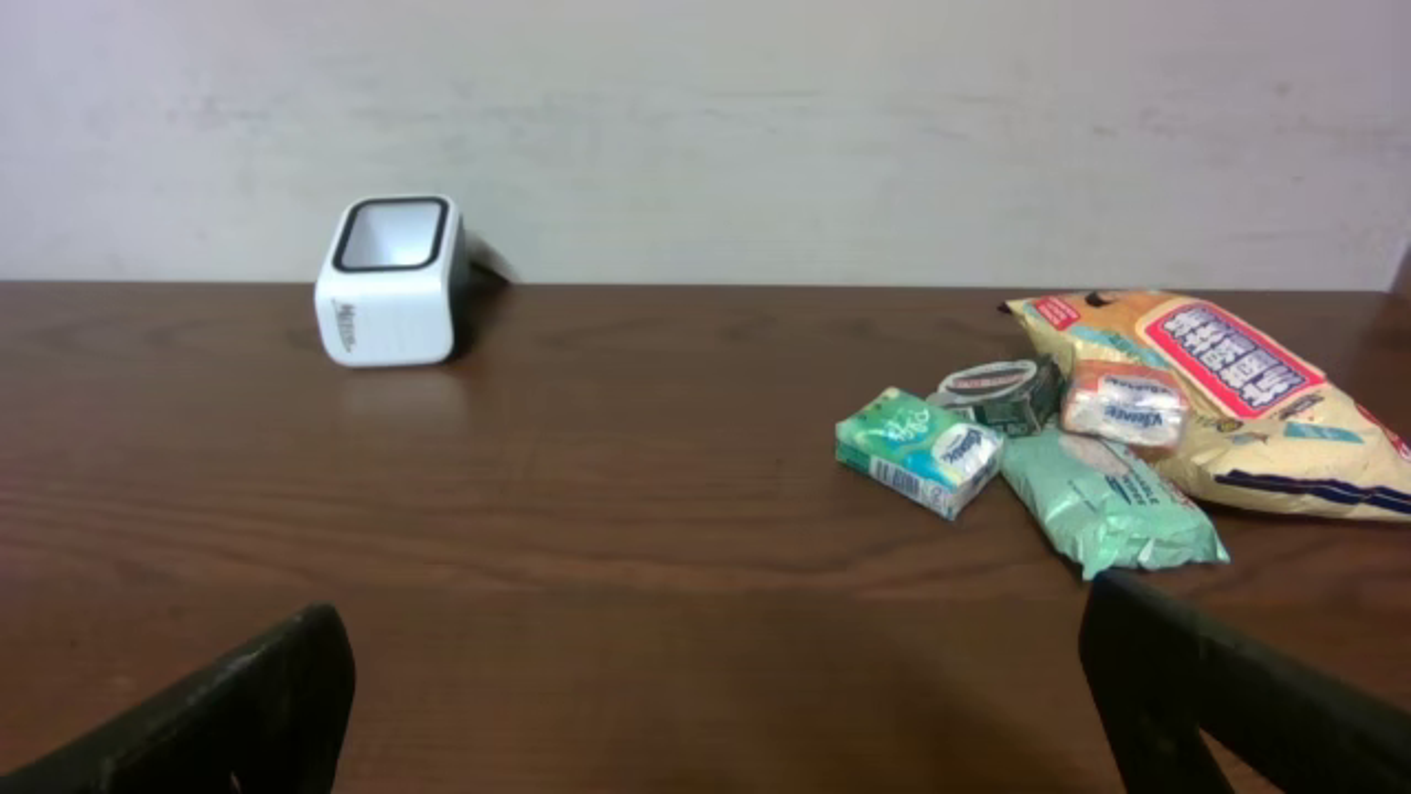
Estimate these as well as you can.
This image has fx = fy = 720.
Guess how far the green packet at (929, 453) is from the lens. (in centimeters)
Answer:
36.5 centimeters
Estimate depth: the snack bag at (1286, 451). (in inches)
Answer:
12.8 inches
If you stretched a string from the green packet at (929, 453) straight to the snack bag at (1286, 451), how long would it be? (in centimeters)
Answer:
15.8 centimeters
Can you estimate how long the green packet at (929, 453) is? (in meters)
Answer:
0.075 meters
